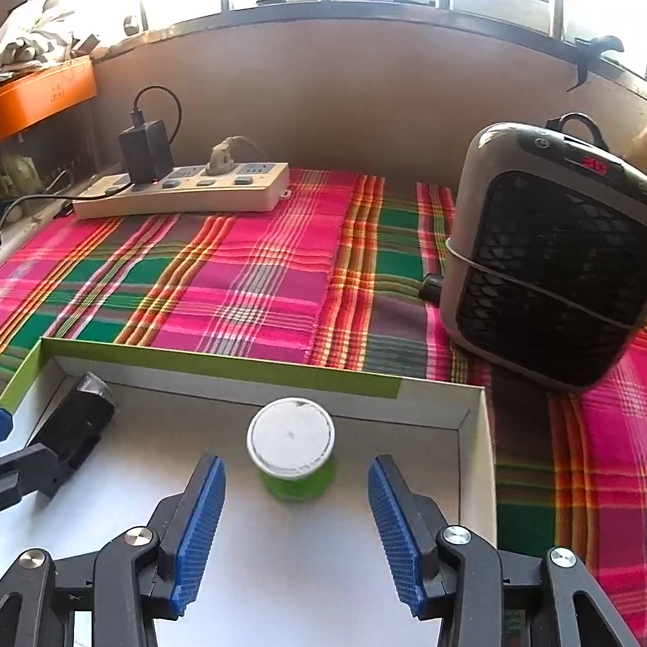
the white lid range from camera:
0.142 m
the small heater z distance from camera:
0.128 m
gripper opening for the white lid:
0.033 m
